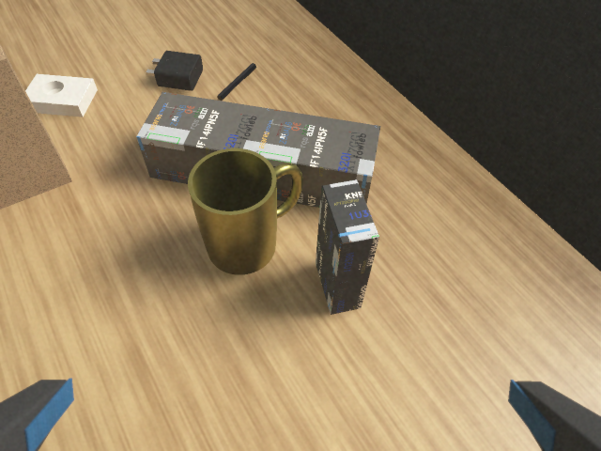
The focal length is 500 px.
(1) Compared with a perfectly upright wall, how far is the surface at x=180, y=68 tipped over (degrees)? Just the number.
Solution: 88
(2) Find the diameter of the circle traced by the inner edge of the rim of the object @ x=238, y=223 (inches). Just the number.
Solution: 2.5
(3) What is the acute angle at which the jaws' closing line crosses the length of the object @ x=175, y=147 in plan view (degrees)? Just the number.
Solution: 12
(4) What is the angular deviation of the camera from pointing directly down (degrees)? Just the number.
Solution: 36
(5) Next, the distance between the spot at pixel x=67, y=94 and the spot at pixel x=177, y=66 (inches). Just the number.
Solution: 5.1
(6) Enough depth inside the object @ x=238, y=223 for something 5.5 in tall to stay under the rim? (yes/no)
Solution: No
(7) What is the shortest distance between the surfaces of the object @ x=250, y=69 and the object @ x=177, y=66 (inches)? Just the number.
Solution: 1.3
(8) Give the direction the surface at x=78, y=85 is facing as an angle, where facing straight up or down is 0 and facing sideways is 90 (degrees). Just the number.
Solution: 0
